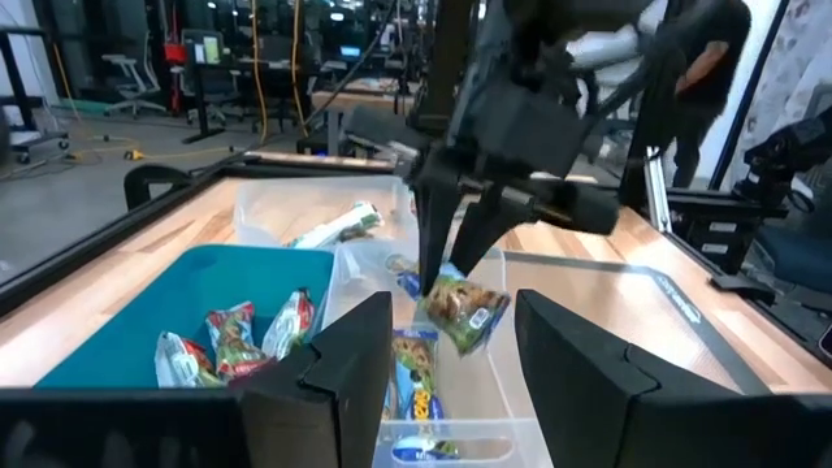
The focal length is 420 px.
Query: Along the tool's pointing axis, how far past the tip is the bar located at column 464, row 308?
Result: That'd be 118 mm.
Query: The bar located at column 464, row 308: left or right of the hand?
Result: Right.
